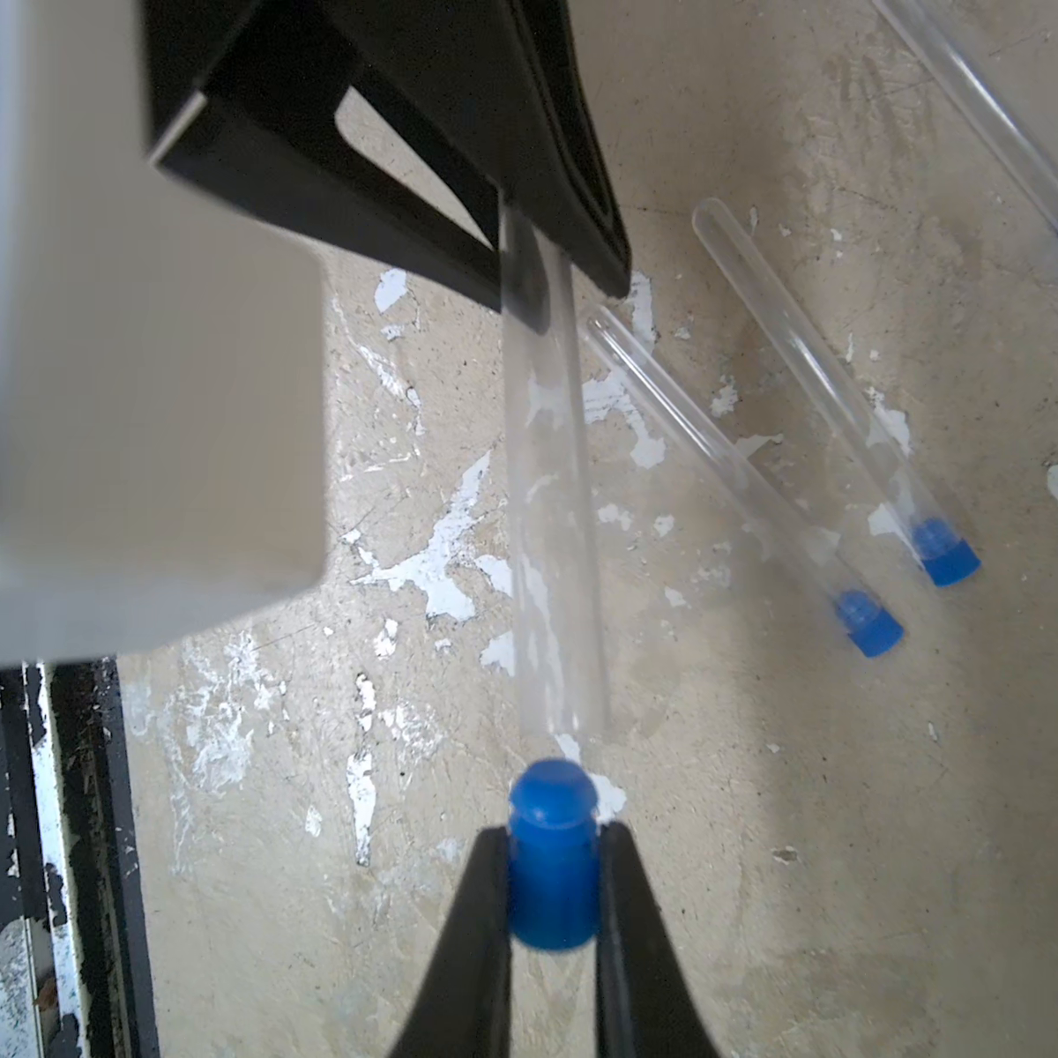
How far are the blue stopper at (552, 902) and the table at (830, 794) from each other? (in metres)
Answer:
0.185 m
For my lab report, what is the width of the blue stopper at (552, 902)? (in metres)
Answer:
0.013 m
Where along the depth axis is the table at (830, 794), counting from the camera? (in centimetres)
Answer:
22.6 cm
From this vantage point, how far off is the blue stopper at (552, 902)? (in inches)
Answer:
3.3 in
